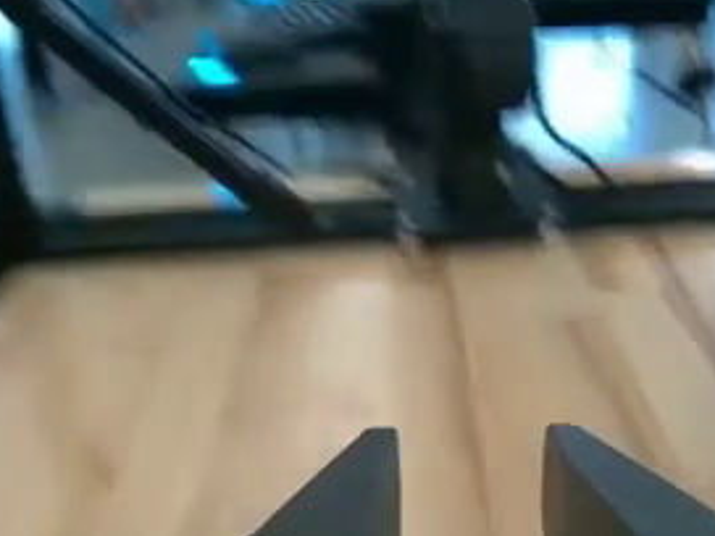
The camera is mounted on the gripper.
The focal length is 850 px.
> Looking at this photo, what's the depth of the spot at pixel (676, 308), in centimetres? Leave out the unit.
53.3
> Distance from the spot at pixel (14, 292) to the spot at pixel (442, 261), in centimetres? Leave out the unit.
31.7
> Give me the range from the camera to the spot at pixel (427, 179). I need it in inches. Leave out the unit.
27.8
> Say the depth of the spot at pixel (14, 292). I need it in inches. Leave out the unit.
25.1
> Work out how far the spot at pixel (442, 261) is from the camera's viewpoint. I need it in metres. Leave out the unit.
0.632
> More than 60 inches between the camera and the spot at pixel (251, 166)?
No.
